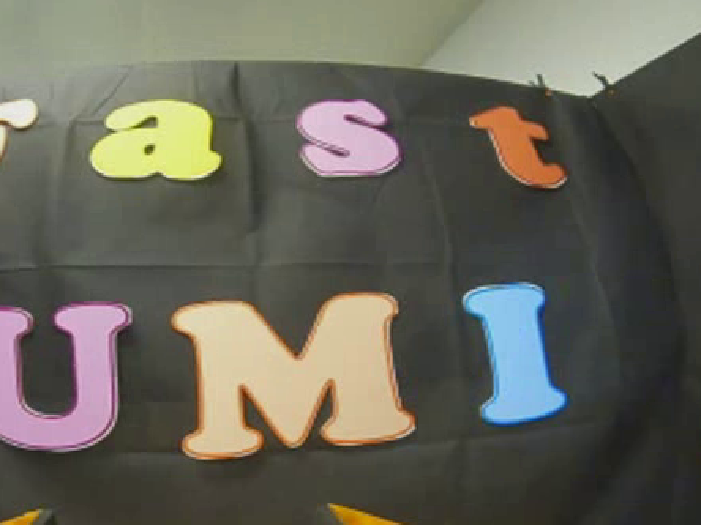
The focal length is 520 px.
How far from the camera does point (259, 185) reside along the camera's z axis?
0.849 meters

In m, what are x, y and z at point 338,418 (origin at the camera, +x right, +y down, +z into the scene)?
(-0.009, 0.259, 0.706)

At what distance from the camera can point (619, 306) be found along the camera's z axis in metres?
0.819

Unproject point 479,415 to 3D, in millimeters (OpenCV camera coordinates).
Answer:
(222, 267, 760)

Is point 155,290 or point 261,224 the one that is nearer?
point 155,290

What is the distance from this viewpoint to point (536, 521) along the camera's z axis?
2.335 ft

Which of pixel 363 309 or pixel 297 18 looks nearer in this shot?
pixel 363 309

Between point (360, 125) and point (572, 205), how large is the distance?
0.447m

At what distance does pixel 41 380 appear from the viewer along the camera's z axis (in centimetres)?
62.2

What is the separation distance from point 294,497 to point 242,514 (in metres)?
0.086

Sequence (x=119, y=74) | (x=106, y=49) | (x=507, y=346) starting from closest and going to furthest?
(x=507, y=346)
(x=119, y=74)
(x=106, y=49)

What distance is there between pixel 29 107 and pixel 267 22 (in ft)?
5.178

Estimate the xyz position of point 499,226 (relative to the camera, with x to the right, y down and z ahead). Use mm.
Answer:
(272, -77, 871)

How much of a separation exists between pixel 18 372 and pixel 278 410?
410 mm

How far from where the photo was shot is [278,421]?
0.683 meters

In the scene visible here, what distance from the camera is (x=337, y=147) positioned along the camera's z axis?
0.925 metres

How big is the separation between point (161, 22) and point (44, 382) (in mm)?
2004

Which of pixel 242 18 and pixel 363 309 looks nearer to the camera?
pixel 363 309

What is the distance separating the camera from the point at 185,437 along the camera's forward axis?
648 millimetres

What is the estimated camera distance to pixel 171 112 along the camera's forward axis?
0.908 metres

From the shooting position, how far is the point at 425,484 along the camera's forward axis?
2.384 feet

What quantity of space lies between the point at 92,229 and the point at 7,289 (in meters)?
0.183

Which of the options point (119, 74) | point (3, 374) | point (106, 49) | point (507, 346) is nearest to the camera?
point (3, 374)
